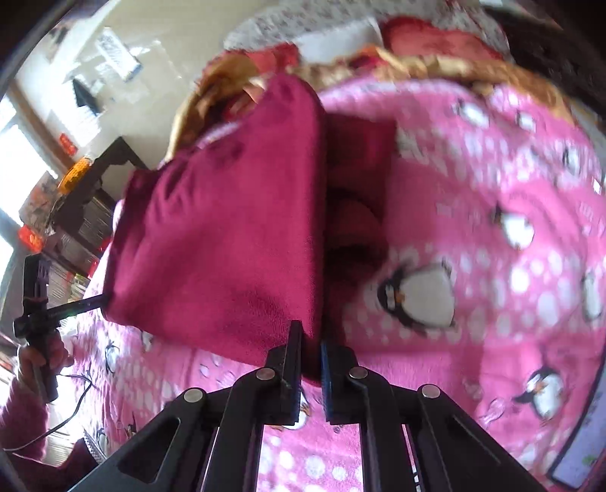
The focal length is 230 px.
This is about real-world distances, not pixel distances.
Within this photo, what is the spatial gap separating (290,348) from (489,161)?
234 mm

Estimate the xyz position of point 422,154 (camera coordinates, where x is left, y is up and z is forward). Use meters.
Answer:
(-0.099, 0.096, 0.162)

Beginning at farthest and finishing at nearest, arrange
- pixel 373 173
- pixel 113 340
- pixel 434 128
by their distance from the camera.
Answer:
pixel 113 340, pixel 434 128, pixel 373 173

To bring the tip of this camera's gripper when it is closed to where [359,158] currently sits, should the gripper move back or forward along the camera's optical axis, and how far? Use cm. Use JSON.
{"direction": "forward", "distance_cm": 2.5}

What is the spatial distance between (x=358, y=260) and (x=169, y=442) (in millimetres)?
147

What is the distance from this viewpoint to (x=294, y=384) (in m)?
0.07

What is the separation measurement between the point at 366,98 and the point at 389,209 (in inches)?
6.54

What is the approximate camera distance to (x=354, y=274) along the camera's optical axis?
158mm

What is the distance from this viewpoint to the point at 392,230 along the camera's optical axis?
6.10 inches

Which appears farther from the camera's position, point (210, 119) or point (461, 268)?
point (210, 119)

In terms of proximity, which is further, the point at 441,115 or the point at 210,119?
the point at 210,119

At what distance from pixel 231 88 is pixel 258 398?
1.451ft

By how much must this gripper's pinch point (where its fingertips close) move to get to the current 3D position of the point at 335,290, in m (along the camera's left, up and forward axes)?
(-0.019, 0.022, 0.029)

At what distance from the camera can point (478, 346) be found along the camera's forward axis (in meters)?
0.11

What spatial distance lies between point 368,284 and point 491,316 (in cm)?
9.2

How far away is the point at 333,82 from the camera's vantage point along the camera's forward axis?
27.9cm

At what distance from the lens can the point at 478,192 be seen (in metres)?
0.16

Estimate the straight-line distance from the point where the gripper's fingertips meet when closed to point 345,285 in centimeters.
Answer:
4.6

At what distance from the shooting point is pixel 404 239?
14.9cm

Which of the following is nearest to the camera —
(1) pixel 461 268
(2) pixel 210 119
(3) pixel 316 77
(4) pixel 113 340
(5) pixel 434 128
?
(1) pixel 461 268

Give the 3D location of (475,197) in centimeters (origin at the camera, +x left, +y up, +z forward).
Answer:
(-14.5, 6.0, 15.3)

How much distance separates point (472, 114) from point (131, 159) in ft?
6.66

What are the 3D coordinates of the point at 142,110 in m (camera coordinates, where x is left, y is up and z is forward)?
(1.093, 1.065, 1.003)

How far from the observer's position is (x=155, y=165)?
1440mm

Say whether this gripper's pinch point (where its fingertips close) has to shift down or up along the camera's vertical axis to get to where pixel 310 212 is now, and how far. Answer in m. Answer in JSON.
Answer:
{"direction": "up", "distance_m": 0.069}

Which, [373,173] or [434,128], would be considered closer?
[373,173]

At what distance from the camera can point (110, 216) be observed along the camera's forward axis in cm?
176.4
